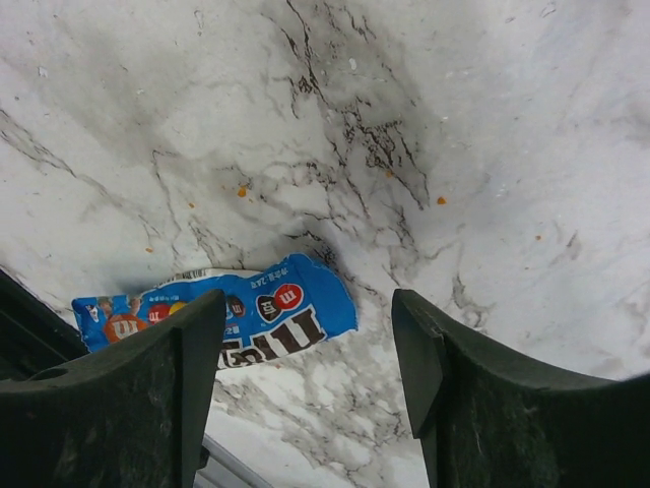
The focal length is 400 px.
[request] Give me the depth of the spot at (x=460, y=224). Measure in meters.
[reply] 0.166 m
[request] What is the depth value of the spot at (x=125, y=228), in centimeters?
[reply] 18.2 cm
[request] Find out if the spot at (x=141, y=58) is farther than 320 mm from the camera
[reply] No
